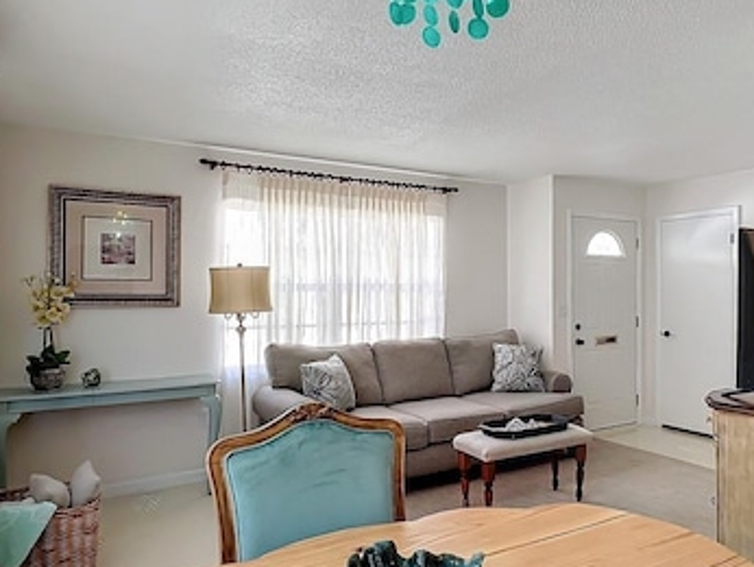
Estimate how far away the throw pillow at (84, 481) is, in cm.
287.5
